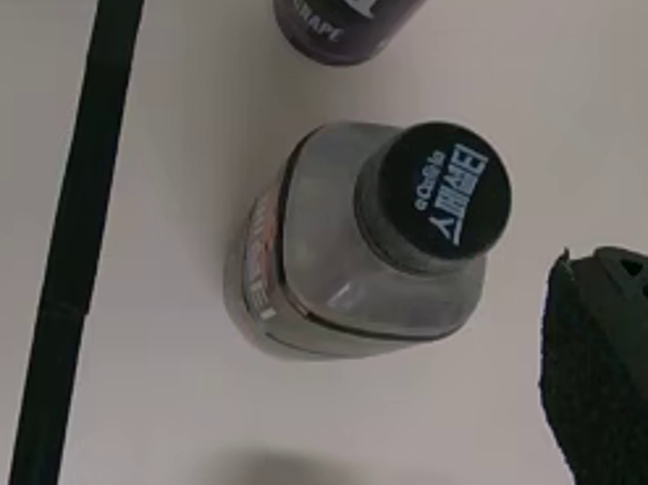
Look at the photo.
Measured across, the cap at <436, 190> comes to 4.1 cm.
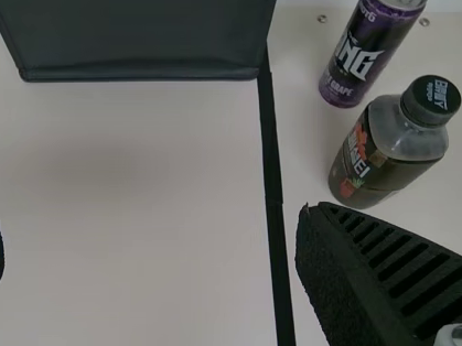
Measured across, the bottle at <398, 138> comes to 7.5 cm.
